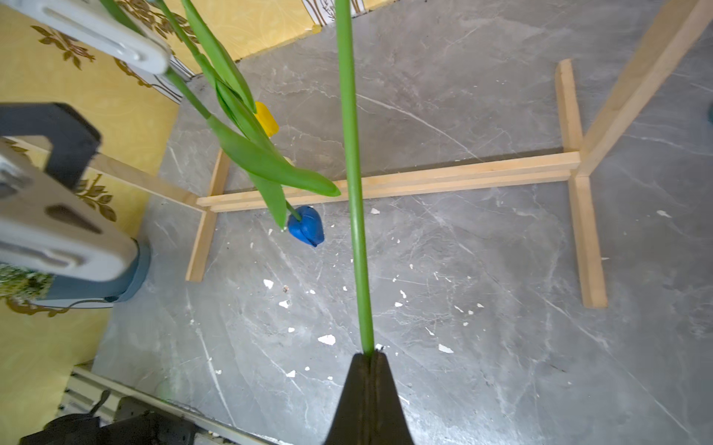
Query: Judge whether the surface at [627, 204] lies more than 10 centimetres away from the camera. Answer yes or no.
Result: Yes.
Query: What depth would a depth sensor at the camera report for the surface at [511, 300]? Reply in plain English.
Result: That's 27.9 centimetres.
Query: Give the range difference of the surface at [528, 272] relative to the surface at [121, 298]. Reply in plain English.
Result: Close to -24.9 centimetres.
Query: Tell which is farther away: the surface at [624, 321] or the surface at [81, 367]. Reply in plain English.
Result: The surface at [81, 367] is deeper.
